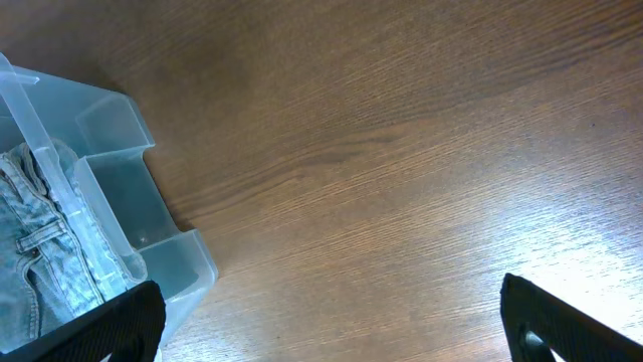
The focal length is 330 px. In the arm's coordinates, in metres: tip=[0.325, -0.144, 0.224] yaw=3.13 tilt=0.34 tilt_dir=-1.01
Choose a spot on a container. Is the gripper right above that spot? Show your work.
Container: pixel (58, 109)
Going straight down, the gripper lands at: (364, 182)
Error right in the image ≈ -0.290 m
Error up in the image ≈ 0.070 m
Image right, in the arm's axes = (cos(yaw), sin(yaw)) = (cos(3.13), sin(3.13)) = (-1.000, 0.012)
Image up, in the arm's axes = (-sin(yaw), cos(yaw)) = (-0.012, -1.000)
Move = error right × image right + error up × image up = -0.290 × (-1.000, 0.012) + 0.070 × (-0.012, -1.000) = (0.289, -0.073) m
Goal = tip + move = (0.325, -0.144) + (0.289, -0.073) = (0.614, -0.217) m
Length of the move = √(0.289² + (-0.073)²) = 0.298 m
Lined up (within 0.02 m)? 0.298 ≥ 0.02, so no
